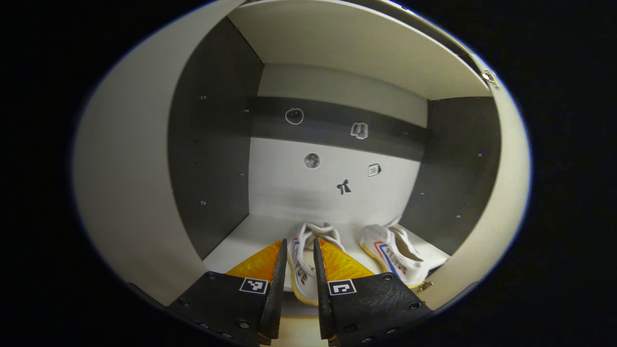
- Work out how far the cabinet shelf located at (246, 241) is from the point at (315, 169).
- around 277 mm
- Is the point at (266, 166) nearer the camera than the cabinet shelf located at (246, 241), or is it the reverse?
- the cabinet shelf located at (246, 241)
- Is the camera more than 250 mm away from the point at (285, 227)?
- yes
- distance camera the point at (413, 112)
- around 346 mm
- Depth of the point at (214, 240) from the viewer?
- around 239 mm
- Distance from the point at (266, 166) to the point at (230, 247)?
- around 262 mm
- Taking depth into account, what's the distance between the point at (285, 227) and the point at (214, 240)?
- around 216 mm
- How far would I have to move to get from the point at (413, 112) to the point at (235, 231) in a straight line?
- around 623 mm
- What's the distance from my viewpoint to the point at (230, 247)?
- around 251 mm
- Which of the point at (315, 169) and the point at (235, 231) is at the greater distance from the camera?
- the point at (315, 169)
